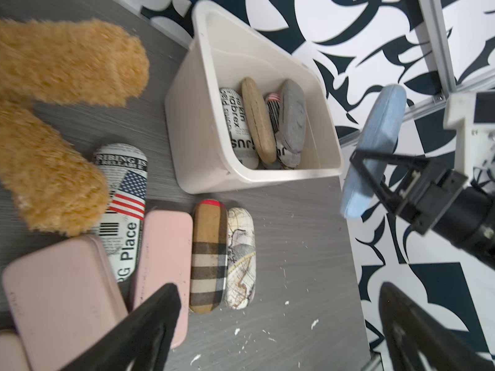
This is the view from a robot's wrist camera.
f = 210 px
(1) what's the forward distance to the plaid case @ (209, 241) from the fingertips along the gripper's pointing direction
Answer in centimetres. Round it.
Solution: Roughly 18 centimeters
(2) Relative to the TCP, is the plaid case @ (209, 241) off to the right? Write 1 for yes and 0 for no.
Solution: 0
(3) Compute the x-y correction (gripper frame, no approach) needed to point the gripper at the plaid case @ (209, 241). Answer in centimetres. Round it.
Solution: 10 centimeters left, then 14 centimeters down
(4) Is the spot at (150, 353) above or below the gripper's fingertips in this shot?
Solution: Below
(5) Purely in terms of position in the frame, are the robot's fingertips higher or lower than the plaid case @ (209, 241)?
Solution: Lower
